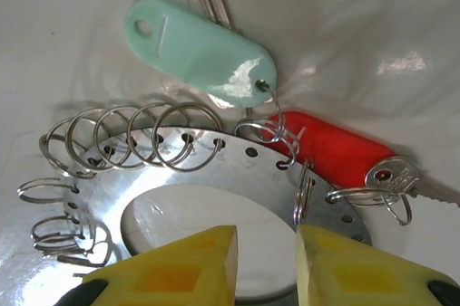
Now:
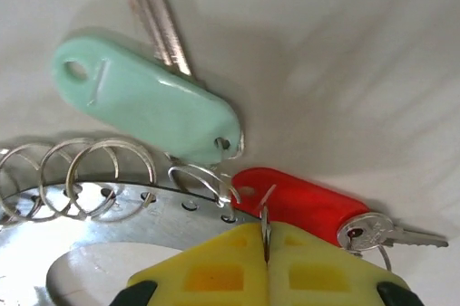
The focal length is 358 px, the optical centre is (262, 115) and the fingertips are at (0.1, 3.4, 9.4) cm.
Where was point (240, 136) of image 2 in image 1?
[276, 79]
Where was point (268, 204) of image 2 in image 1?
[302, 145]
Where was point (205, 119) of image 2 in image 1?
[246, 63]
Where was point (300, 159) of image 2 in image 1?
[329, 103]
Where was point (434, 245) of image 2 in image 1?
[456, 204]
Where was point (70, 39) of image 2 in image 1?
[137, 1]
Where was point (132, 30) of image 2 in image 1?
out of view
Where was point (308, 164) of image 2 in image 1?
[337, 108]
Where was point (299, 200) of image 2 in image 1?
[331, 144]
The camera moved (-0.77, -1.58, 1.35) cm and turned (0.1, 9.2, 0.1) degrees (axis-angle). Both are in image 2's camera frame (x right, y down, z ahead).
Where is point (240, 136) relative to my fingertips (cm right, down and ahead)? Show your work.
Match in image 1: (276, 79)
Lens distortion: small
With the camera's turn undone = (276, 79) rotated by (-0.1, -9.2, -0.1) degrees = (218, 79)
Parallax in y = 79 − 136 = -57 px
Pixels from centre = 79 − 115 = -36 px
Depth = (focal length × move down − pixels from centre × move ahead) / parallax = (358 × (-1.58) − (-36) × 1.35) / (-57) = (-565.64 − (-48.6)) / (-57) = -517.04 / (-57) = 9.1 cm
Right of the camera = (x − centre x) × depth / focal length = (240 − 262) × 9.1 / 358 = -0.6 cm
Down from the camera = (y − centre y) × depth / focal length = (136 − 115) × 9.1 / 358 = 0.5 cm
From the fingertips = (right, down, depth) − fingertips = (-0.6, 0.5, 9.1) − (0.1, 3.4, 9.4) = (-0.7, -2.9, -0.3) cm
Is that point where the fingertips would close? no
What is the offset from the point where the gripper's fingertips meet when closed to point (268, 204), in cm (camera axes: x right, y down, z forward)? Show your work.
Match in image 1: (302, 145)
Lens distortion: small
With the camera's turn undone = (302, 145) rotated by (-0.1, -9.2, -0.1) degrees = (244, 145)
Parallax in y = 145 − 204 = -59 px
Pixels from centre = 145 − 115 = 30 px
Depth = (focal length × move down − pixels from centre × move ahead) / parallax = (358 × (-1.58) − 30 × 1.35) / (-59) = (-565.64 − 40.5) / (-59) = -606.14 / (-59) = 10.3 cm
Right of the camera = (x − centre x) × depth / focal length = (268 − 262) × 10.3 / 358 = 0.2 cm
Down from the camera = (y − centre y) × depth / focal length = (204 − 115) × 10.3 / 358 = 2.6 cm
From the fingertips = (right, down, depth) − fingertips = (0.2, 2.6, 10.3) − (0.1, 3.4, 9.4) = (0.1, -0.8, 0.9) cm
Is that point where the fingertips would close? maybe
